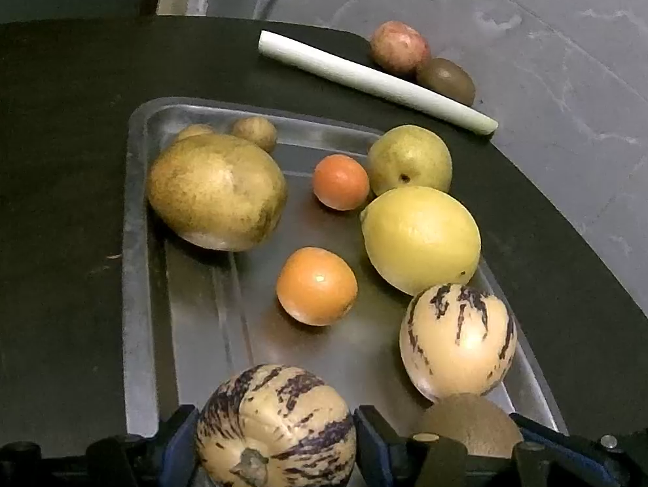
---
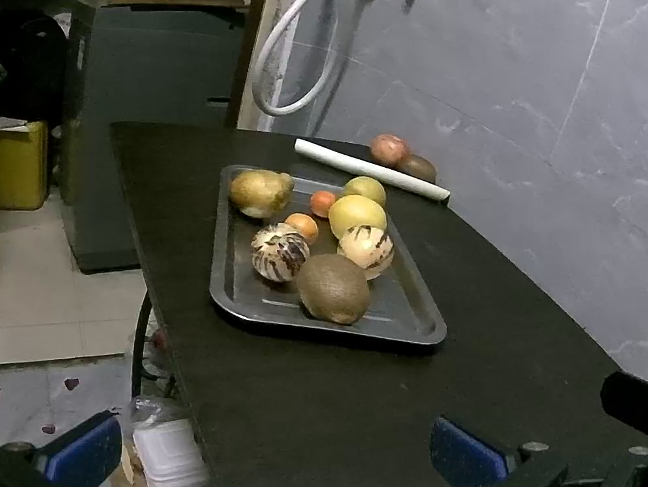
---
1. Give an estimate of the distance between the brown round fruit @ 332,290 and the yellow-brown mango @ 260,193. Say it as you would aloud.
Sixteen centimetres.
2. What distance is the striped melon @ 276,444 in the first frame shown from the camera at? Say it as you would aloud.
Thirteen centimetres.
